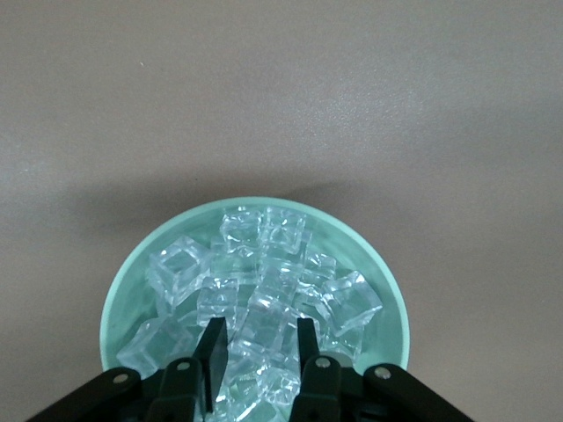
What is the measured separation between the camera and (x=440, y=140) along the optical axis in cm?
18.6

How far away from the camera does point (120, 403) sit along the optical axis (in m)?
0.102

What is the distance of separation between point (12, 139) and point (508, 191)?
27.5 centimetres

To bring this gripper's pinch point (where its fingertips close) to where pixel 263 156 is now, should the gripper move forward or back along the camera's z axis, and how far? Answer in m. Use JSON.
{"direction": "forward", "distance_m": 0.022}

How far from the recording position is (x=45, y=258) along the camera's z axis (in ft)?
0.631

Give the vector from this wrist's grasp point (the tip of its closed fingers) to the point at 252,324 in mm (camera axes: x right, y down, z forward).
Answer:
(-4, -5, 1)

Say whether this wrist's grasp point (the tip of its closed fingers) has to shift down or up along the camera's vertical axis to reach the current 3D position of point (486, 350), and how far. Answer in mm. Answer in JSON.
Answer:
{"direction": "down", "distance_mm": 25}

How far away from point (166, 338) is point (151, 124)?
0.361 feet

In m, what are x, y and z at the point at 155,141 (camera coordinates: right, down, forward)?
(-0.069, -0.039, 0.183)

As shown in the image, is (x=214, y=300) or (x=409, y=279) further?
(x=409, y=279)

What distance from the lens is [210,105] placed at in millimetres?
181

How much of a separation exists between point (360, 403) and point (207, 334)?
6.8 centimetres

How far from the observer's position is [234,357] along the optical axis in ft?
0.541

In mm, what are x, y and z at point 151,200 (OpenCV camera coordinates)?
(-73, -7, 188)

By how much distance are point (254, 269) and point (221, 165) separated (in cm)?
6.0

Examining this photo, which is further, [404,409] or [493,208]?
[493,208]

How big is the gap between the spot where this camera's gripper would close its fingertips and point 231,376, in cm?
2.6

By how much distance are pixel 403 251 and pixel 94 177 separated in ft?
0.585

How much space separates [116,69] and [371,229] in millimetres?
163

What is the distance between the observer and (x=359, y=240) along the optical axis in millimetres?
153

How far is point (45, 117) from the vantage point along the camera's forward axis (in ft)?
0.592

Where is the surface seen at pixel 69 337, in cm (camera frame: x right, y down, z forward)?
(-12.7, 7.4, 20.0)

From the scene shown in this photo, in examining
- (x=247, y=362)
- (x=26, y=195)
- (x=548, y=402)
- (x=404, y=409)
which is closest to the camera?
(x=404, y=409)

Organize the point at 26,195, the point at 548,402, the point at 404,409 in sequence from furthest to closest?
the point at 548,402 → the point at 26,195 → the point at 404,409

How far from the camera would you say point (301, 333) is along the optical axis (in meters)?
0.141

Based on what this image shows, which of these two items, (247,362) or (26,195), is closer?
(247,362)

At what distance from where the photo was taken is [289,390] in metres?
0.168
